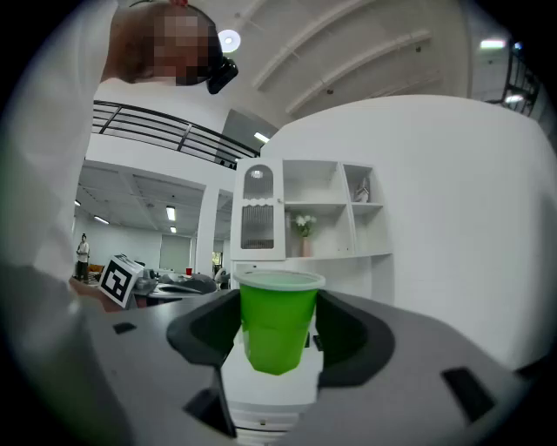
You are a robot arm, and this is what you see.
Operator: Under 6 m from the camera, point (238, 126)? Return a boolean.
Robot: True
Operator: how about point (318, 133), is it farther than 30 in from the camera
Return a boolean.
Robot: True
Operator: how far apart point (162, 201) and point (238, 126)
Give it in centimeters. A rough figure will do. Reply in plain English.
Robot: A string stretched from point (162, 201) to point (238, 126) would measure 266 cm.
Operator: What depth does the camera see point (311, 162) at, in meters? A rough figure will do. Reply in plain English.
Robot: Seen from the camera, point (311, 162) lies at a depth of 0.85 m.
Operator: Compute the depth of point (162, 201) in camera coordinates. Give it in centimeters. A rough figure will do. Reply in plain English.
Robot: In camera coordinates, point (162, 201) has a depth of 248 cm.
